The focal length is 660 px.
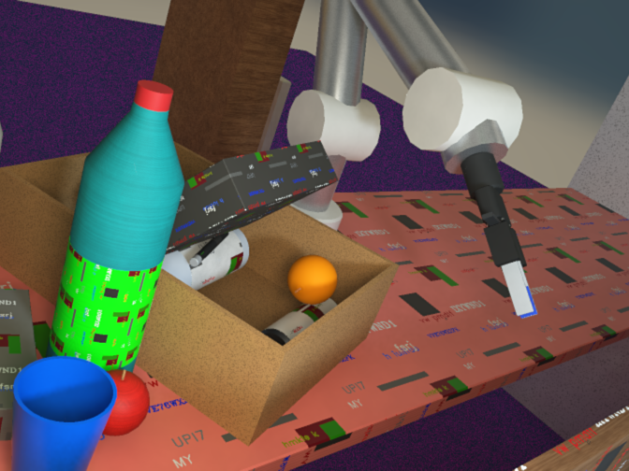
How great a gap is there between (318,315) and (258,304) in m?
0.11

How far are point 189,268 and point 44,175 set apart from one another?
0.21 meters

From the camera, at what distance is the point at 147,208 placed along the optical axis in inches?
21.89

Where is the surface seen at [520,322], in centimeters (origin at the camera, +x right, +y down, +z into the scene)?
(34.5, 14.7, 112.7)

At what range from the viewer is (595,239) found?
1701 mm

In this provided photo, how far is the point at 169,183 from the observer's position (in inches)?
22.18

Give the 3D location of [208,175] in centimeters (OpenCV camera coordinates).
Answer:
(-10.7, -6.1, 66.6)

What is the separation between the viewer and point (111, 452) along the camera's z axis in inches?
23.47

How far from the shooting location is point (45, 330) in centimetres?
70.9

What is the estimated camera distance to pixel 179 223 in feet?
2.29

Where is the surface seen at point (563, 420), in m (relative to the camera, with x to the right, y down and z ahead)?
(0.801, 0.597, 2.179)

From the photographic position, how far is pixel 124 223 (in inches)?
21.88

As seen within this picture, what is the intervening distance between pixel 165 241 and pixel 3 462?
23.0 cm

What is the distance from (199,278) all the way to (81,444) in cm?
35.1

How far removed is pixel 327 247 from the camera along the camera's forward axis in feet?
2.97

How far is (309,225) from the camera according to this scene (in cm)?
91.0
